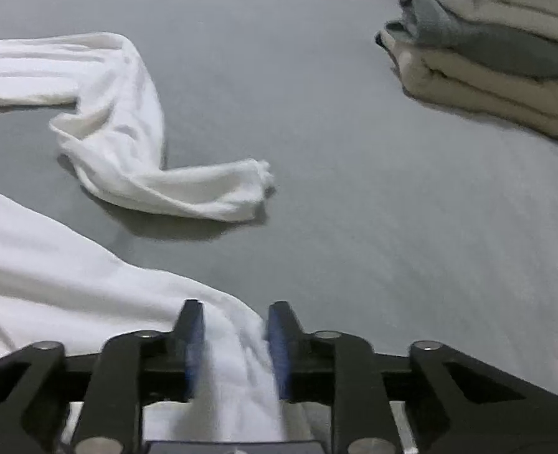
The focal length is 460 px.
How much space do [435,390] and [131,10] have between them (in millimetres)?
559

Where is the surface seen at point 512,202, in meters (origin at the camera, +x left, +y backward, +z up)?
(-0.159, -0.287, 0.015)

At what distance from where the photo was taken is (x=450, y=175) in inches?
11.93

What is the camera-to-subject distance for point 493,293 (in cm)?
21.5

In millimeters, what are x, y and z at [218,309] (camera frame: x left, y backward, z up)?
(23, -176, -32)

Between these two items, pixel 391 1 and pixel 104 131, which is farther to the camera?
pixel 391 1

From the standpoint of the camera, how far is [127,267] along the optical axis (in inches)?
7.55

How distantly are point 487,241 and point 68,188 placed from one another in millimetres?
237

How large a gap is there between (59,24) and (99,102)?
0.829 feet

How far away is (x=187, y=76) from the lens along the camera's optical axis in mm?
365

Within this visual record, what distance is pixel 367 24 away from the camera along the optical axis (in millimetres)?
589

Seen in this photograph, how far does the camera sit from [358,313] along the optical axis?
0.197 m

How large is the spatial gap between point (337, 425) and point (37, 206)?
8.14 inches

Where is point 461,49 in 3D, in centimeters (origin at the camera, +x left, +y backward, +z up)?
(-16.6, -36.9, 15.4)

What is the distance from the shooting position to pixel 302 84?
1.263 feet

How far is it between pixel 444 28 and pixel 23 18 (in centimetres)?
46.5

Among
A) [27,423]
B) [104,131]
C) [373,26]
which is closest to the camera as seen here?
[27,423]

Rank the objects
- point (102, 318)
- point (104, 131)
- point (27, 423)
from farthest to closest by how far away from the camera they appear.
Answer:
point (104, 131)
point (102, 318)
point (27, 423)

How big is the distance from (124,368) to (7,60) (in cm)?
37.9

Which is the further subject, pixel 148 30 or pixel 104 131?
pixel 148 30

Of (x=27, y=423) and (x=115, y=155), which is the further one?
(x=115, y=155)

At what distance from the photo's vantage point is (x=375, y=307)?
0.201 meters

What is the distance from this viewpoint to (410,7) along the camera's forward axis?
395mm
